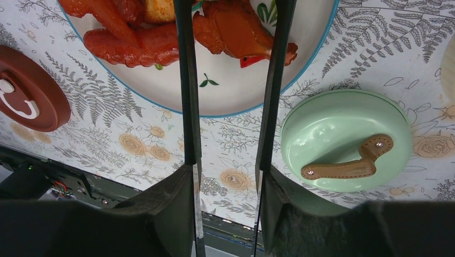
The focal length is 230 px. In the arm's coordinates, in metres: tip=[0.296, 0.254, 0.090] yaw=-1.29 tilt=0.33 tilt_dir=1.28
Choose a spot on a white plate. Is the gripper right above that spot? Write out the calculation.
White plate: at (228, 99)
Where the gripper would land: (249, 106)
Offset right in the picture: about -0.021 m
Offset up in the picture: about -0.002 m
Picture right, in the arm's axes = (cos(yaw), sin(yaw)) = (cos(-1.29), sin(-1.29)) = (0.277, -0.961)
Picture up, in the arm's axes = (-sin(yaw), cos(yaw)) = (0.961, 0.277)
Move = offset right * picture right + offset up * picture up = -0.021 * (0.277, -0.961) + (-0.002) * (0.961, 0.277) = (-0.008, 0.020) m
New position = tip + move = (0.296, 0.254) + (-0.008, 0.020) = (0.288, 0.274) m
Distance to move = sqrt((-0.008)^2 + 0.020^2) = 0.022 m
Lined up (within 0.02 m)? 0.022 >= 0.02, so no
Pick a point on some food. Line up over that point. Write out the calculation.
Food: at (229, 21)
Where the gripper would land: (249, 106)
Offset right in the picture: about -0.012 m
Offset up in the picture: about 0.070 m
Picture right, in the arm's axes = (cos(yaw), sin(yaw)) = (cos(-1.29), sin(-1.29)) = (0.277, -0.961)
Picture up, in the arm's axes = (-sin(yaw), cos(yaw)) = (0.961, 0.277)
Move = offset right * picture right + offset up * picture up = -0.012 * (0.277, -0.961) + 0.070 * (0.961, 0.277) = (0.064, 0.031) m
New position = tip + move = (0.296, 0.254) + (0.064, 0.031) = (0.360, 0.285) m
Distance to move = sqrt(0.064^2 + 0.031^2) = 0.071 m
Lined up already (within 0.02 m)? 0.071 >= 0.02, so no
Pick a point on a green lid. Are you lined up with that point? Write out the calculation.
Green lid: at (340, 117)
Where the gripper would land: (249, 106)
Offset right in the picture: about 0.071 m
Offset up in the picture: about 0.002 m
Picture right, in the arm's axes = (cos(yaw), sin(yaw)) = (cos(-1.29), sin(-1.29)) = (0.277, -0.961)
Picture up, in the arm's axes = (-sin(yaw), cos(yaw)) = (0.961, 0.277)
Move = offset right * picture right + offset up * picture up = 0.071 * (0.277, -0.961) + 0.002 * (0.961, 0.277) = (0.022, -0.068) m
New position = tip + move = (0.296, 0.254) + (0.022, -0.068) = (0.318, 0.186) m
Distance to move = sqrt(0.022^2 + (-0.068)^2) = 0.071 m
Lined up (within 0.02 m)? 0.071 >= 0.02, so no
